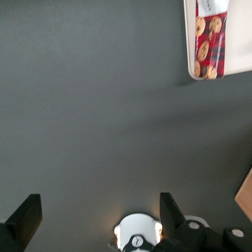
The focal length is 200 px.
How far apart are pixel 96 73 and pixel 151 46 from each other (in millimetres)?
167

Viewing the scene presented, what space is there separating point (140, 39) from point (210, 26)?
17.3cm

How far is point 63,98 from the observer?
1.970 feet

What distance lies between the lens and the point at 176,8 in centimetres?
52.6

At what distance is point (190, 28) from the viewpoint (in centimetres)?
53.8

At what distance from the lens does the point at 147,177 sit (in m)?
0.701

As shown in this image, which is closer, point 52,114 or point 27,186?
point 52,114

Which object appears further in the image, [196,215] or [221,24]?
[196,215]

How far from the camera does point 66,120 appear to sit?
2.049 ft

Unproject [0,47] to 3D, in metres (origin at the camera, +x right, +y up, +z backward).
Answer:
(-0.351, 0.220, -0.550)

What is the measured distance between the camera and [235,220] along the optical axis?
0.776m

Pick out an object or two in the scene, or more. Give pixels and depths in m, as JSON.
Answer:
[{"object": "box", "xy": [211, 39], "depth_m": 0.515}]

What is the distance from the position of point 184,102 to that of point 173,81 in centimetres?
7.1

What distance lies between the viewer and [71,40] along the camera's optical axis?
545 millimetres

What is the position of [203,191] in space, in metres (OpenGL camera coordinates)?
(0.271, -0.232, -0.728)

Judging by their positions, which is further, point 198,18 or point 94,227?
point 94,227

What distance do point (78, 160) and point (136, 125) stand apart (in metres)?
0.231

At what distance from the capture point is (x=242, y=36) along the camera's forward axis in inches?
21.78
